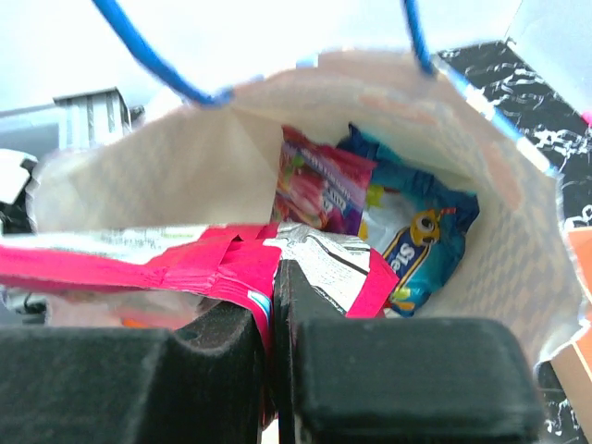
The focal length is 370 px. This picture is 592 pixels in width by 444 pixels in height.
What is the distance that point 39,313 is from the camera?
1.285 ft

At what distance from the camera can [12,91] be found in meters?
0.529

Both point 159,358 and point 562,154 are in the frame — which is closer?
point 159,358

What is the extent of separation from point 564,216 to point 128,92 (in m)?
0.672

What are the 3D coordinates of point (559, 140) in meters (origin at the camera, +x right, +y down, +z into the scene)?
(0.408, -0.133, 0.560)

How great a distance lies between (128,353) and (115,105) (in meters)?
0.624

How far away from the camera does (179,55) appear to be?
1.826ft

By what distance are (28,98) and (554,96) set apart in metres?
0.851

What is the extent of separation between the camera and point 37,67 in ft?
1.683

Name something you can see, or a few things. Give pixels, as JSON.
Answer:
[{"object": "red-pink snack packet", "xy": [216, 264]}, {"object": "pink packet", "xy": [319, 189]}, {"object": "blue packet", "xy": [422, 241]}, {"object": "white bag", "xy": [176, 176]}]

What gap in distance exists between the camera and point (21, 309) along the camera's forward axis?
388 mm

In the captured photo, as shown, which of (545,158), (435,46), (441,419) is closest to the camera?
(441,419)

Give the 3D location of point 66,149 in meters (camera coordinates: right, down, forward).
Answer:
(-0.326, -0.108, 0.510)

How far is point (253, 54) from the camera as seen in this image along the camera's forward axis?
0.589 metres

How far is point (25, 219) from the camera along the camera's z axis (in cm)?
29.0

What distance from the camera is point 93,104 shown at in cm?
56.0

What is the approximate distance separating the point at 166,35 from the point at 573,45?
25.83 inches
